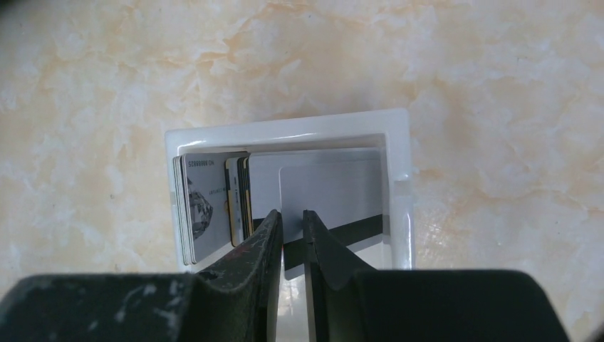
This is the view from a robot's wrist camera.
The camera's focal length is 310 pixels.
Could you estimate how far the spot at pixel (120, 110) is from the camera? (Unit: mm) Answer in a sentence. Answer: The spot at pixel (120, 110) is at a depth of 253 millimeters.
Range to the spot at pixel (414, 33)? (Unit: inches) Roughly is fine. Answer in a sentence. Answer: The depth of the spot at pixel (414, 33) is 8 inches.
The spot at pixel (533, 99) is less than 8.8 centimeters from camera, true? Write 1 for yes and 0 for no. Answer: 0
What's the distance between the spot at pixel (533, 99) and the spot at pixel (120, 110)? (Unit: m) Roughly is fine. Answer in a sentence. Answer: The actual distance between the spot at pixel (533, 99) and the spot at pixel (120, 110) is close to 0.30 meters.
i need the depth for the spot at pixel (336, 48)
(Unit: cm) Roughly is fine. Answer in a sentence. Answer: The range from the camera to the spot at pixel (336, 48) is 21 centimeters.
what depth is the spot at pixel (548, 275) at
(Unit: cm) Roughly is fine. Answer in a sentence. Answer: The camera sees the spot at pixel (548, 275) at a depth of 20 centimeters.
